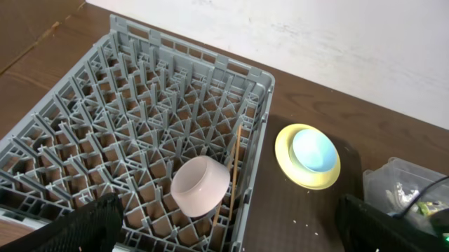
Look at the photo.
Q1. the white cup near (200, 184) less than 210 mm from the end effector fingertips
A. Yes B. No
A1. B.

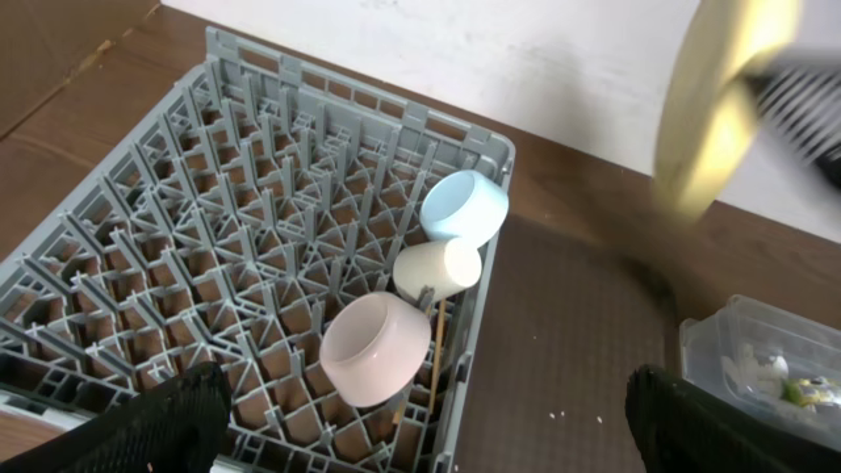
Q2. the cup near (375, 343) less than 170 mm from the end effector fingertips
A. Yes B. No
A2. B.

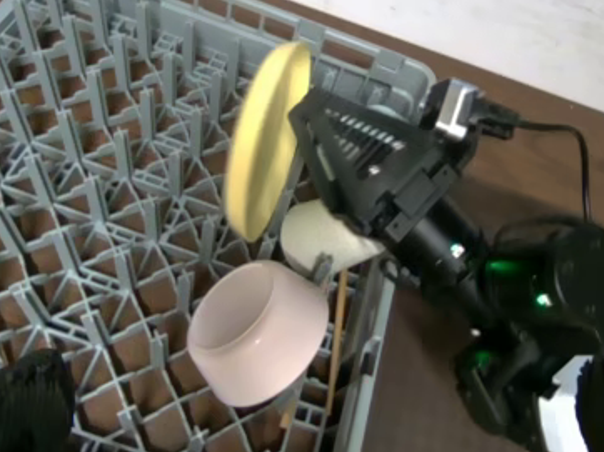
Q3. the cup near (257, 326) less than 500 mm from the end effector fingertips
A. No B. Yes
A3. B.

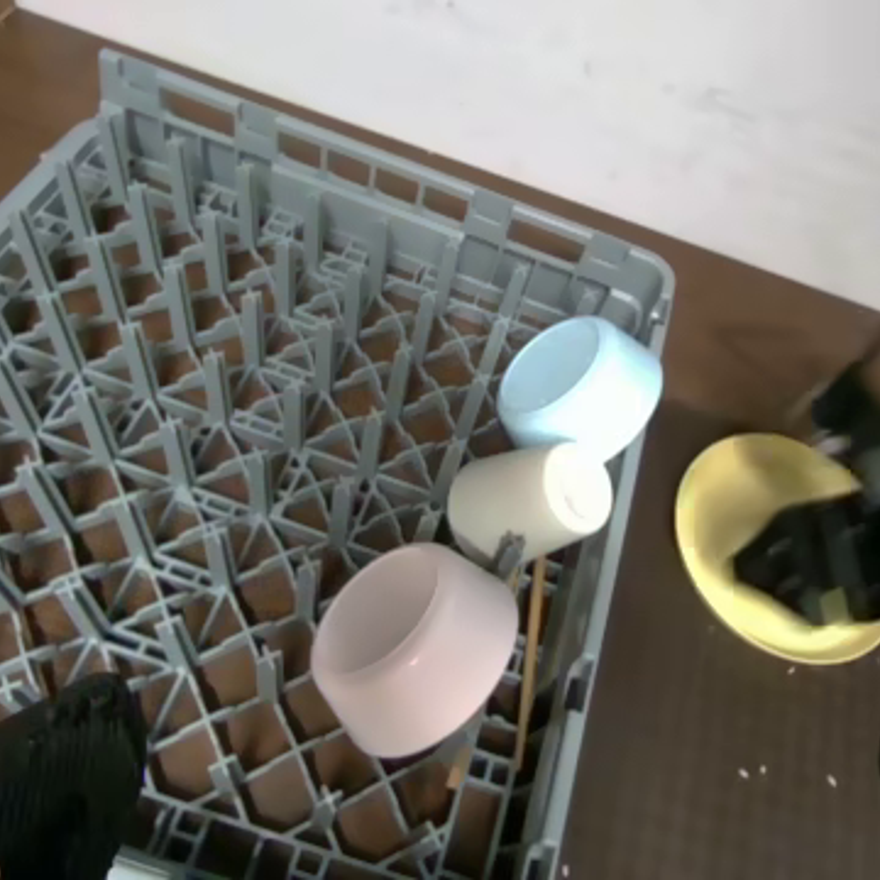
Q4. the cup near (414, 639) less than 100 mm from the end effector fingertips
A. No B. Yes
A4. A.

